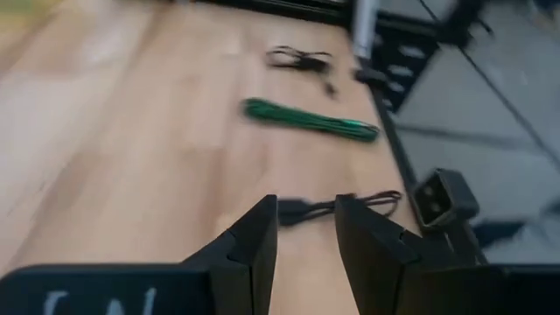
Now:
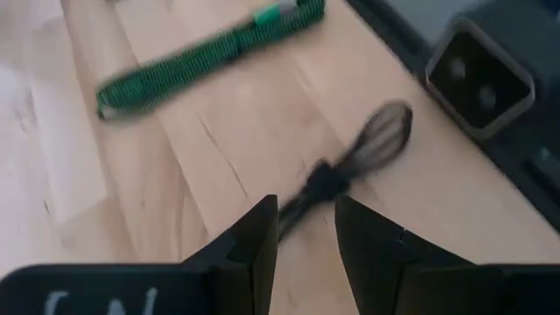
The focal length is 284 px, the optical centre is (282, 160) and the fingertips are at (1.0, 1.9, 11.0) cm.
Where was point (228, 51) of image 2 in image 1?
[322, 125]
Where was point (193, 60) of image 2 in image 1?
[301, 117]
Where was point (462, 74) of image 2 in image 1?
[429, 194]
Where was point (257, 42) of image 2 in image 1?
[338, 131]
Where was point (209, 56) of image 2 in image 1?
[311, 121]
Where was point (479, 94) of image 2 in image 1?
[433, 206]
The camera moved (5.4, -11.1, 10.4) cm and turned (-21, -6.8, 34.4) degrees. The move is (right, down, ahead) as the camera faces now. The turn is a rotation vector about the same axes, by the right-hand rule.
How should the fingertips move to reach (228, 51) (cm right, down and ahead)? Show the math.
In image 1: (322, 125)
Lens distortion: small
With the camera's turn undone = (322, 125) rotated by (21, 6.8, -34.4) degrees = (298, -18)
Disparity in x = 298 - 228 = 70 px
Pixels from centre = 298 - 282 = 16 px
Depth = (focal length * move right - pixels from centre * move ahead) / disparity = (284 * 5.4 - 16 * 10.4) / 70 = (1533.6 - 166.4) / 70 = 1367.2 / 70 = 19.5 cm
Right of the camera = (x - centre x) * depth / focal length = (228 - 282) * 19.5 / 284 = -3.7 cm
Down from the camera = (y - centre y) * depth / focal length = (51 - 160) * 19.5 / 284 = -7.5 cm
Offset = (right, down, depth) - fingertips = (-3.7, -7.5, 19.5) - (1.0, 1.9, 11.0) = (-4.7, -9.4, 8.5) cm
If I closed now, would that point be between the fingertips? no
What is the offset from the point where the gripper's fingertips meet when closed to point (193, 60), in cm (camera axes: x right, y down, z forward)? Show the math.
In image 1: (301, 117)
Lens distortion: small
With the camera's turn undone = (301, 117) rotated by (21, 6.8, -34.4) degrees = (273, -10)
Disparity in x = 273 - 193 = 80 px
Pixels from centre = 273 - 282 = -9 px
Depth = (focal length * move right - pixels from centre * move ahead) / disparity = (284 * 5.4 - (-9) * 10.4) / 80 = (1533.6 - (-93.6)) / 80 = 1627.2 / 80 = 20.3 cm
Right of the camera = (x - centre x) * depth / focal length = (193 - 282) * 20.3 / 284 = -6.4 cm
Down from the camera = (y - centre y) * depth / focal length = (60 - 160) * 20.3 / 284 = -7.1 cm
Offset = (right, down, depth) - fingertips = (-6.4, -7.1, 20.3) - (1.0, 1.9, 11.0) = (-7.4, -9.0, 9.3) cm
If I closed now, would that point be between the fingertips? no
